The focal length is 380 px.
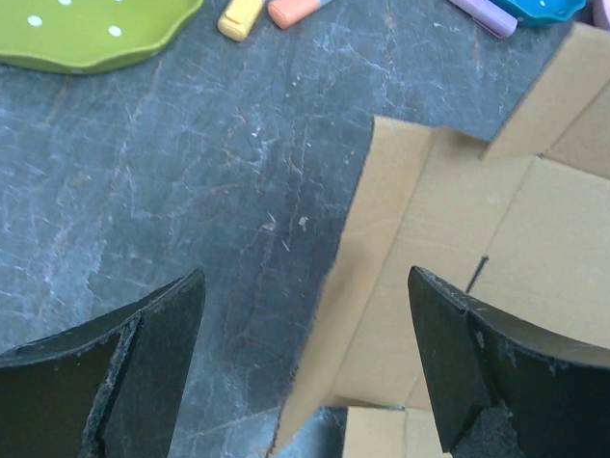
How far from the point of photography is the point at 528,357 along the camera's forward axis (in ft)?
0.220

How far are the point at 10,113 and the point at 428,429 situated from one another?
1.102ft

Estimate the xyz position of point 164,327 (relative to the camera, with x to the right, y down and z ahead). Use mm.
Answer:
(-40, 28, 108)

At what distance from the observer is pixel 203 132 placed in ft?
0.889

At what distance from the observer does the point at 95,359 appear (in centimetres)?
7.4

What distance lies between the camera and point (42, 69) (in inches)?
9.56

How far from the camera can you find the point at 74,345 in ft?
0.251

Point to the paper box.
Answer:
[449, 277]

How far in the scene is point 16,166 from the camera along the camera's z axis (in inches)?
8.98

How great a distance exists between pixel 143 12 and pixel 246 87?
0.089 m

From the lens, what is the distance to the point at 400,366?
0.754 ft

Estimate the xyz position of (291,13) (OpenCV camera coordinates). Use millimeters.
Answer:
(-11, -178, 309)

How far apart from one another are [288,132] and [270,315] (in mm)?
139

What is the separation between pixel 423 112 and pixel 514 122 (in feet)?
0.668

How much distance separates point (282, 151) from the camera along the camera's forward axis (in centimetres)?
28.6

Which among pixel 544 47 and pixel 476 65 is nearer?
pixel 476 65

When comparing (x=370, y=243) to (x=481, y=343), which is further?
(x=370, y=243)

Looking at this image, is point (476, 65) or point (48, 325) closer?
point (48, 325)
